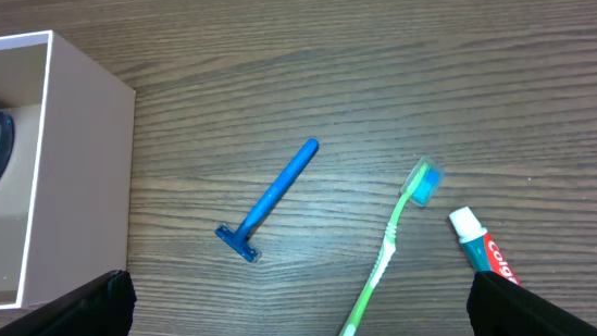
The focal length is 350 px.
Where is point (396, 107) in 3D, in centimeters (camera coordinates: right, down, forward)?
(8.6, -5.3, 30.9)

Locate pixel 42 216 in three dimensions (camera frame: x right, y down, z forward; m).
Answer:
(-0.162, 0.031, 0.221)

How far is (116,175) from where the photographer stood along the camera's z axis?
0.299 m

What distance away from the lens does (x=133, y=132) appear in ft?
1.080

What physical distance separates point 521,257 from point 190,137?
0.959 feet

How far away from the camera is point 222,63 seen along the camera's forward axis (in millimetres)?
340

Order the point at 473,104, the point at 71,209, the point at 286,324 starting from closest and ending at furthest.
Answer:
the point at 71,209 → the point at 286,324 → the point at 473,104

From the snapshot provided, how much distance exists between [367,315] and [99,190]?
0.231 meters

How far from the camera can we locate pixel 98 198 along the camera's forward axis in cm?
27.4

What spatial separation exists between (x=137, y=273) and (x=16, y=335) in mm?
266

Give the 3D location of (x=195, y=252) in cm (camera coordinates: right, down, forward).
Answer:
(-8.8, 7.2, 30.1)

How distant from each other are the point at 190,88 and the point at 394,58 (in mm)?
193

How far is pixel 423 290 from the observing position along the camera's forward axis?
0.896ft

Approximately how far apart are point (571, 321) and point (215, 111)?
304 millimetres

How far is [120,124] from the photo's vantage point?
12.20 inches

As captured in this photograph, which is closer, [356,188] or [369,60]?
[356,188]

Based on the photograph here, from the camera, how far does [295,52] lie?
334 mm

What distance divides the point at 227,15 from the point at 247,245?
228mm

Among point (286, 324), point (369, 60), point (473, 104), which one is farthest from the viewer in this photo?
point (369, 60)

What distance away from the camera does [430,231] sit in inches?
11.11

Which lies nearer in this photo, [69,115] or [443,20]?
[69,115]

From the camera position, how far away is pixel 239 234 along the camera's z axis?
28.9 cm

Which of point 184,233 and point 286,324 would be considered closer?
point 286,324
